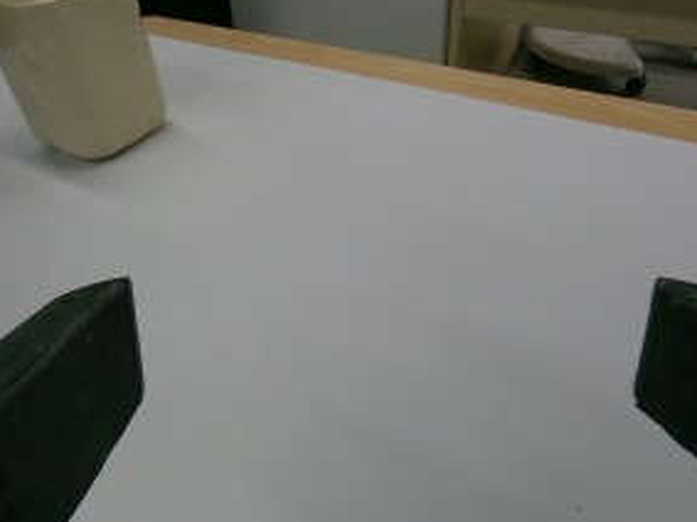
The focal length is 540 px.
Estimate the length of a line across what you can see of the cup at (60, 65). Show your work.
Actual size ~ 9.4 cm
Edge pixels: (9, 83), (147, 37)
Size in the image = sqrt((147 - 9)**2 + (83 - 37)**2) = 145 px
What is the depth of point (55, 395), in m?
0.07
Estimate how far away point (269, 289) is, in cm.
26.7
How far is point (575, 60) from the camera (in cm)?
166.9
